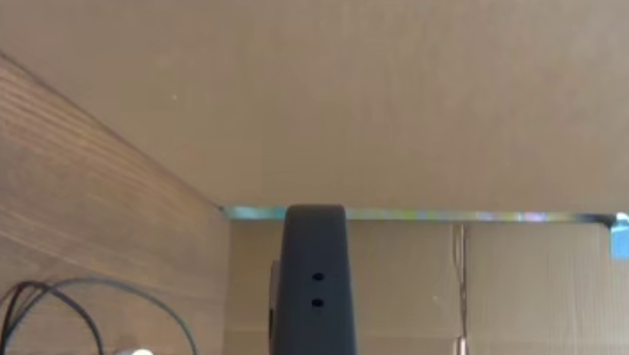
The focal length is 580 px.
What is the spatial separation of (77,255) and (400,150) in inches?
15.83

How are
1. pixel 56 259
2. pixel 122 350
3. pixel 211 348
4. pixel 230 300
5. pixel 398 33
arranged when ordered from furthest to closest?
pixel 230 300 > pixel 211 348 > pixel 122 350 > pixel 56 259 > pixel 398 33

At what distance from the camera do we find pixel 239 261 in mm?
1106

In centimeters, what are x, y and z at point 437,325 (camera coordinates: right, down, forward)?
(21.8, 26.3, 100.9)

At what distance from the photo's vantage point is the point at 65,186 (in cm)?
59.8

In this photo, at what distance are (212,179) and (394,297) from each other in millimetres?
397

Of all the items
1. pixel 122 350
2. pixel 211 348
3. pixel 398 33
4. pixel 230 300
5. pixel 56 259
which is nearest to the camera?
pixel 398 33

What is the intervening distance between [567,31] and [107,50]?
38.0cm

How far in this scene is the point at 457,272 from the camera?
1.029 m

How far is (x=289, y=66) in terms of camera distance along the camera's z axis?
1.761 ft

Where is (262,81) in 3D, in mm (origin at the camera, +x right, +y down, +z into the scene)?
(-49, -91, 565)

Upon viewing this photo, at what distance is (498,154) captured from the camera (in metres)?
0.740

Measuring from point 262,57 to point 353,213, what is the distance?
57.9 centimetres

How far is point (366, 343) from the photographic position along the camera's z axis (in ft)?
3.361

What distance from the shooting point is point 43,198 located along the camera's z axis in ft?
1.850

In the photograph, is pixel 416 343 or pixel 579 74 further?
pixel 416 343

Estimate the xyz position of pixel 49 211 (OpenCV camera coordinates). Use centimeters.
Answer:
(-26.2, 3.4, 57.2)

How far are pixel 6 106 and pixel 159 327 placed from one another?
0.393 meters

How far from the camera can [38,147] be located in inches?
22.02

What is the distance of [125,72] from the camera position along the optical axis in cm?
55.3

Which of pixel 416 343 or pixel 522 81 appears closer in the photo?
pixel 522 81

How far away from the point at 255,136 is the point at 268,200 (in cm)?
30.8

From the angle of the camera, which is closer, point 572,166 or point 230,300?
point 572,166
